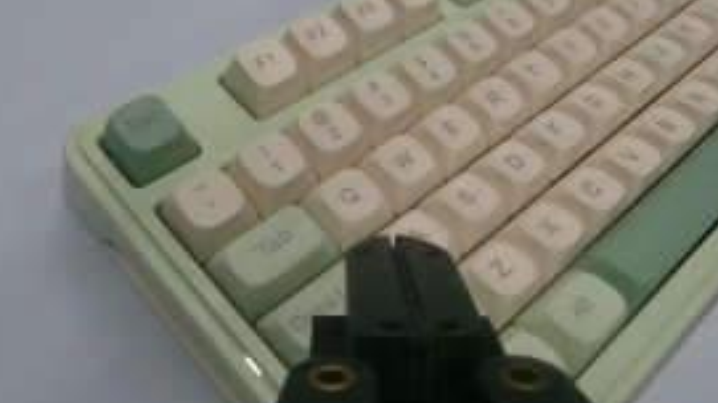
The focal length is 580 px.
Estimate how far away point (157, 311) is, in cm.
15.2
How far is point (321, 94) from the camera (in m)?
0.164
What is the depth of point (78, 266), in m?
0.163
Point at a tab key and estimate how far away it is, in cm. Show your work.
Location: (276, 253)
Edges: (228, 294), (319, 225)
Span in pixels = √((319 - 228)² + (294 - 225)²) = 114 px
Real span ≈ 2.6 cm
Depth = focal length × real span / span in pixels = 580 × 2.6 / 114 = 13.2 cm
